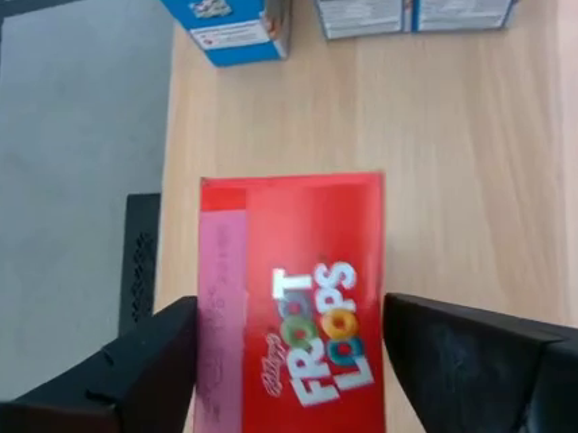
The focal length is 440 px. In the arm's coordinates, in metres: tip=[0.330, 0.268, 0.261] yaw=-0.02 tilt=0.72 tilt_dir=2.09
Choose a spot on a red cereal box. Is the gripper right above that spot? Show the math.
Red cereal box: pixel (289, 402)
Where the gripper would land: (290, 316)
Gap right in the image ≈ 0.003 m
Gap up in the image ≈ -0.019 m
Image right, in the arm's axes = (cos(yaw), sin(yaw)) = (cos(-0.02), sin(-0.02)) = (1.000, -0.020)
Image up, in the arm's axes = (-sin(yaw), cos(yaw)) = (0.020, 1.000)
Move = gap right · image right + gap up · image up = 0.003 · (1.000, -0.020) + (-0.019) · (0.020, 1.000) = (0.003, -0.019) m
New position = tip + move = (0.330, 0.268) + (0.003, -0.019) = (0.333, 0.249) m
Distance to move = √(0.003² + (-0.019)²) = 0.019 m
Lined up (within 0.02 m)? 0.019 < 0.02, so yes
